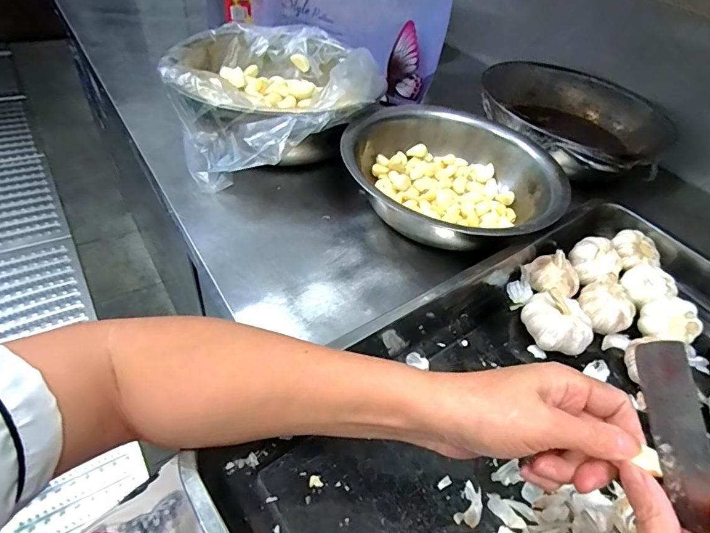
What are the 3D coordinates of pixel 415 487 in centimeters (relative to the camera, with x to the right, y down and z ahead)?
(4.8, 17.4, 33.3)

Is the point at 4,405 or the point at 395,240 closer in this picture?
the point at 4,405

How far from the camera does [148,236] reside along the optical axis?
5.805 ft

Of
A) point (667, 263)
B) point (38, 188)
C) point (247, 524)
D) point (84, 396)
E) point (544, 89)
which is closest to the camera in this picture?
point (84, 396)

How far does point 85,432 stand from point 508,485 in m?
0.31

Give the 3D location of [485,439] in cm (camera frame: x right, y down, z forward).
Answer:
(7.4, 9.8, 23.7)

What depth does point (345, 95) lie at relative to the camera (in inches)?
22.49

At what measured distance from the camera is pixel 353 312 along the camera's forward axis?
18.05 inches

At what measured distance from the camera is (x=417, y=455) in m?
0.35

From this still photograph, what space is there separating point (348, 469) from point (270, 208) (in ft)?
1.17

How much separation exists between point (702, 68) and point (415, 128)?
32.33 inches

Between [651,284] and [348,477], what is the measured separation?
0.40 metres

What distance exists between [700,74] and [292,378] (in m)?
1.19

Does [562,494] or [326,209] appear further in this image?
[326,209]

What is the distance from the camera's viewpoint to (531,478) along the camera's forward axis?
0.846ft

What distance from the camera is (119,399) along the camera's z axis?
26.5 centimetres

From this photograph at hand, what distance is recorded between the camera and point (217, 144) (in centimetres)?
55.7

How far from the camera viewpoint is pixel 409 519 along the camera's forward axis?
31.7 centimetres

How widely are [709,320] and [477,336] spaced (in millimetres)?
328

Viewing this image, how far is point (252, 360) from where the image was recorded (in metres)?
0.27

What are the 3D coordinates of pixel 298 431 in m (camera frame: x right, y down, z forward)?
(-0.036, 0.106, 0.276)

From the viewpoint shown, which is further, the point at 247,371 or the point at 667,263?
the point at 667,263

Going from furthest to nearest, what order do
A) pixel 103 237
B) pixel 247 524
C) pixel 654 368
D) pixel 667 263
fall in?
pixel 103 237 > pixel 667 263 > pixel 247 524 > pixel 654 368
